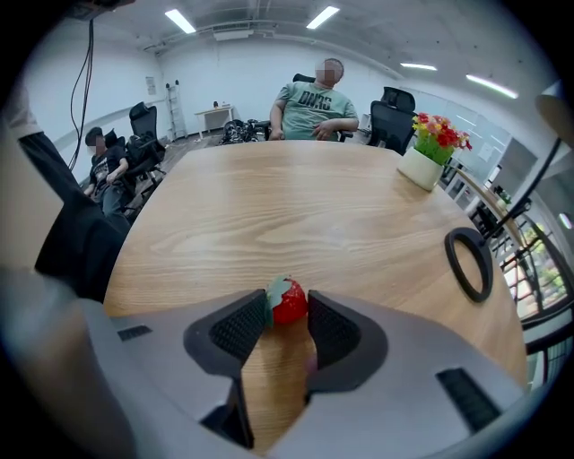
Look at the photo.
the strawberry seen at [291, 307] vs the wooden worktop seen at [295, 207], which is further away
wooden worktop
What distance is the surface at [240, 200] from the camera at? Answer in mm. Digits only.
193
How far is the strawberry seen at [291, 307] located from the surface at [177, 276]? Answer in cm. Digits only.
12.3
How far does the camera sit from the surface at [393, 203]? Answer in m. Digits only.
0.208
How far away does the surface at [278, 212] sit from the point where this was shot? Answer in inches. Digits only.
7.0
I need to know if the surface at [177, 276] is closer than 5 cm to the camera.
no
